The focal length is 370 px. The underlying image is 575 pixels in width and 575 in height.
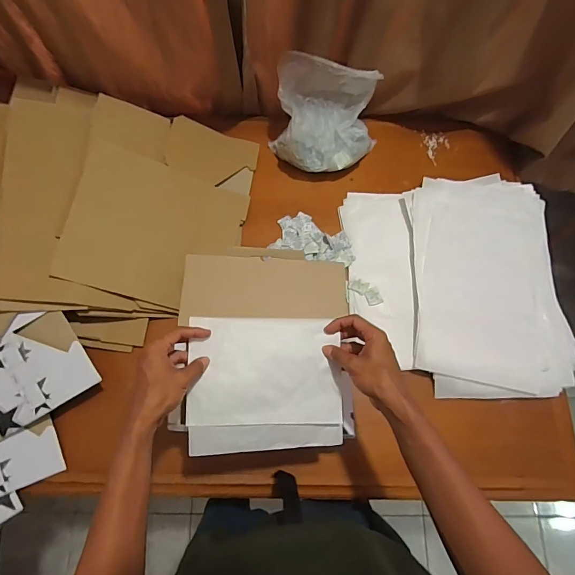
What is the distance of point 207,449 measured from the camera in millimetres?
492

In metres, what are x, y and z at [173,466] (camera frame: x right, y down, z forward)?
(-0.219, 0.345, 0.695)

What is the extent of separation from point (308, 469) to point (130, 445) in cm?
35.7

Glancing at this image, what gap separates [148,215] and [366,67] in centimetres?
50.8

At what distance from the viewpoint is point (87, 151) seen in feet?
2.230

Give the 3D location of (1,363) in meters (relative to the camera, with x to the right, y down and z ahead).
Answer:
(-0.476, 0.127, 0.590)

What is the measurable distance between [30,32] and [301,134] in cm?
51.9

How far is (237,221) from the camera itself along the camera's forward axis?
0.771 metres

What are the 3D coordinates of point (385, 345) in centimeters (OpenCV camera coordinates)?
(12.6, 7.6, 49.3)

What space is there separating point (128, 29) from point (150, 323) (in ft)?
1.666

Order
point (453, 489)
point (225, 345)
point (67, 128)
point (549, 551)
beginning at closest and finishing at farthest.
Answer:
point (453, 489) → point (225, 345) → point (67, 128) → point (549, 551)

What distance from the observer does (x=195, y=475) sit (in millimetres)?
630

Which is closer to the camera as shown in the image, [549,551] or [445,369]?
[445,369]

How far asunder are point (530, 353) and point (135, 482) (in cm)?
68.2

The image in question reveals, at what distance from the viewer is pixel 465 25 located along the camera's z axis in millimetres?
644

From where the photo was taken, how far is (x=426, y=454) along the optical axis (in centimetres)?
42.7

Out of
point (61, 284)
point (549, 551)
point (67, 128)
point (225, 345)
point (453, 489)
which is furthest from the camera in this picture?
point (549, 551)

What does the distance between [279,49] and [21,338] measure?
2.292 ft

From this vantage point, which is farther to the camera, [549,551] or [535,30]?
[549,551]

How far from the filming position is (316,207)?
0.797 meters

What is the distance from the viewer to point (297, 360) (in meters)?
0.528

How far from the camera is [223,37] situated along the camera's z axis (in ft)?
2.105
